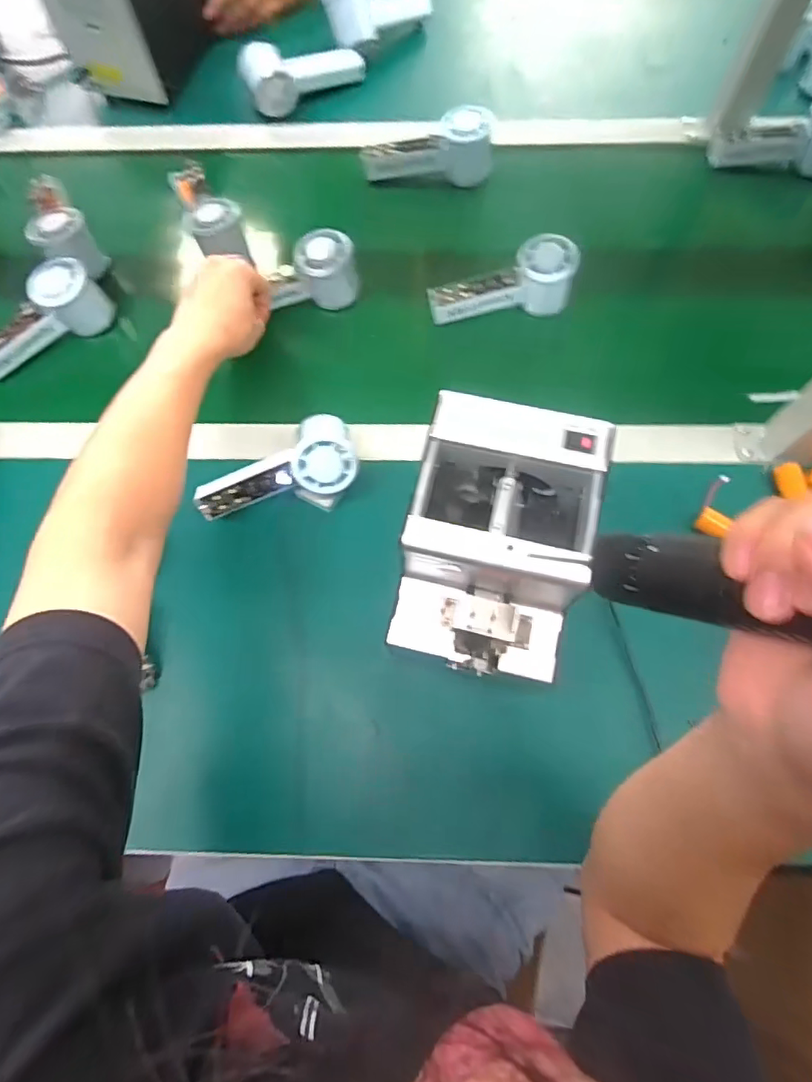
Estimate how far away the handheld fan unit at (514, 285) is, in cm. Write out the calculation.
Opposite edges: (428, 290), (574, 279)
Physical size ≈ 15.6 cm
Apparent size = √((574 − 428)² + (290 − 279)²) = 146 px
Focal length ≈ 540 px
Depth = focal length × physical size / apparent size = 540 × 15.6 / 146 = 57.7 cm
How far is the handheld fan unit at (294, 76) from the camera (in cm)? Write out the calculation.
Opposite edges: (237, 66), (365, 77)
Physical size ≈ 16.7 cm
Apparent size = √((365 − 237)² + (77 − 66)²) = 128 px
Depth = focal length × physical size / apparent size = 540 × 16.7 / 128 = 70.5 cm
